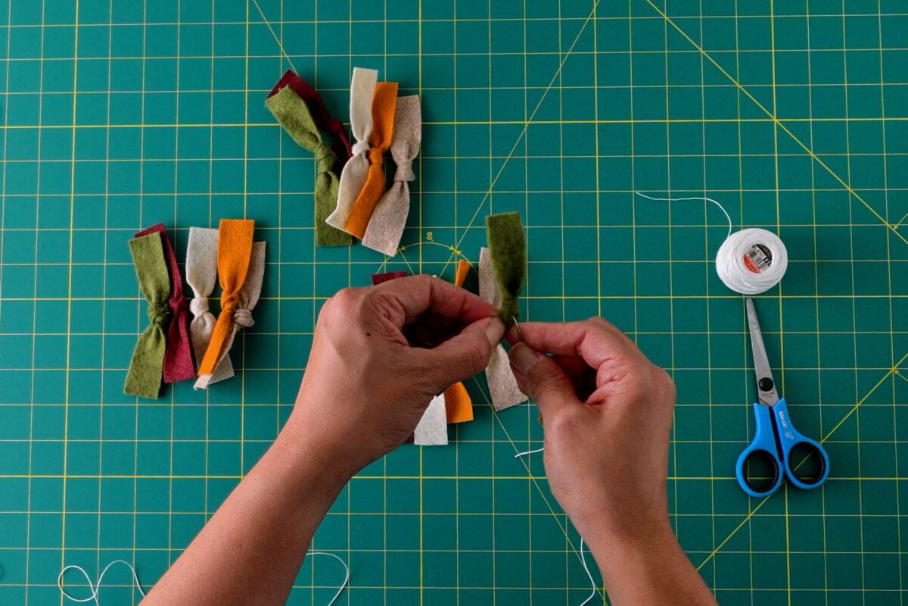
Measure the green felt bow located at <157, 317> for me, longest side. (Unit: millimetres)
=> approx. 122 millimeters
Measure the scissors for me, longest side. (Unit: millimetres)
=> approx. 132 millimeters
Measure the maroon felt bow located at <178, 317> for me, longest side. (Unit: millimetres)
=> approx. 114 millimeters
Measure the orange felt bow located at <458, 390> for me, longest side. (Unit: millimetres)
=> approx. 117 millimeters
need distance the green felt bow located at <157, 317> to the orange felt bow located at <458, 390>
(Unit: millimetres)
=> approx. 228 millimeters
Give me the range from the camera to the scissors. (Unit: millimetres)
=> approx. 543 millimeters
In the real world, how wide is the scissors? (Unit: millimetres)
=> approx. 54 millimeters
